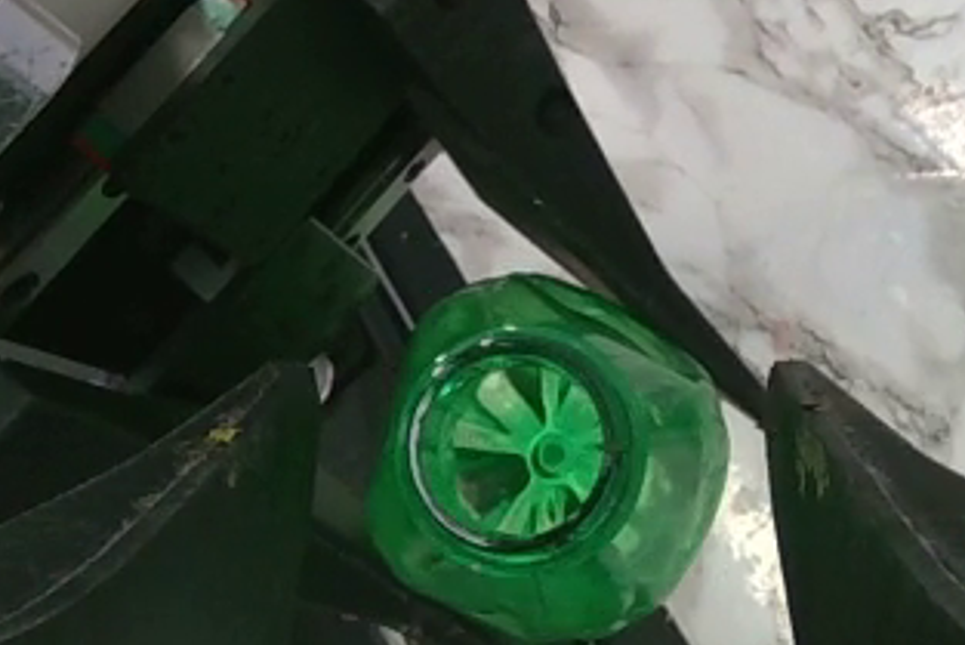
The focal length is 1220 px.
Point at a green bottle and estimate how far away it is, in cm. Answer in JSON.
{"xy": [550, 482], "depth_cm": 17.8}
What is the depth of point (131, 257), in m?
0.191
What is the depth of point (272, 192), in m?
0.190
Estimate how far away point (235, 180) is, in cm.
18.1
